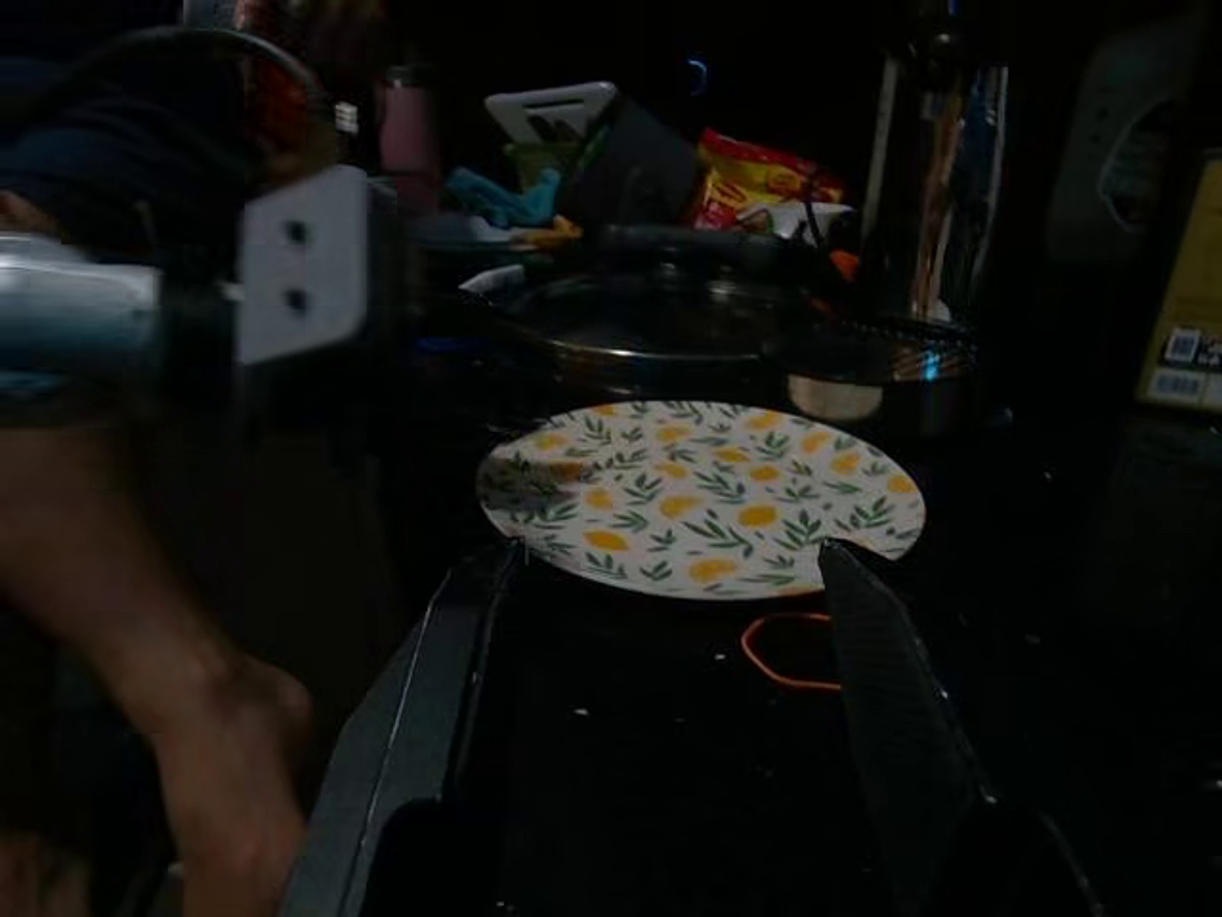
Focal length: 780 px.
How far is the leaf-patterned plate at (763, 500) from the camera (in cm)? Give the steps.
Physical size ≈ 18.0 cm
Edges: (482, 500), (923, 500)
Size in pixels = 923 - 482 = 441 px
Distance = focal length * physical size / size in pixels = 780 * 18.0 / 441 = 31.8 cm
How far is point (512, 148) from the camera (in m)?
1.076
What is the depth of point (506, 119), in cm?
102.3
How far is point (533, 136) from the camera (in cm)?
104.6
